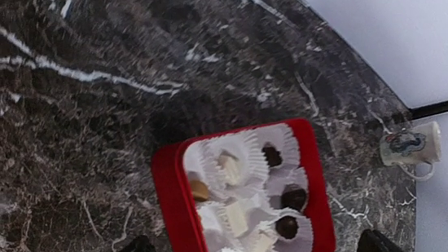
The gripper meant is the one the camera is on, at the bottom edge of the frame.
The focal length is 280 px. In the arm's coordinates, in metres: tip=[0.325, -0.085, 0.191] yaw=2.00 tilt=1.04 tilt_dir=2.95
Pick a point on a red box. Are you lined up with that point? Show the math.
Red box: pixel (172, 184)
Spot straight below the gripper: (118, 217)
Error right in the image ≈ 0.034 m
Error up in the image ≈ 0.033 m
Image right, in the arm's axes = (cos(yaw), sin(yaw)) = (cos(2.00), sin(2.00)) = (-0.416, 0.909)
Image up, in the arm's axes = (-sin(yaw), cos(yaw)) = (-0.909, -0.416)
Move = error right × image right + error up × image up = 0.034 × (-0.416, 0.909) + 0.033 × (-0.909, -0.416) = (-0.044, 0.017) m
Goal = tip + move = (0.325, -0.085) + (-0.044, 0.017) = (0.281, -0.068) m
Distance to move = √((-0.044)² + 0.017²) = 0.047 m
Lined up (within 0.02 m)? 0.047 ≥ 0.02, so no
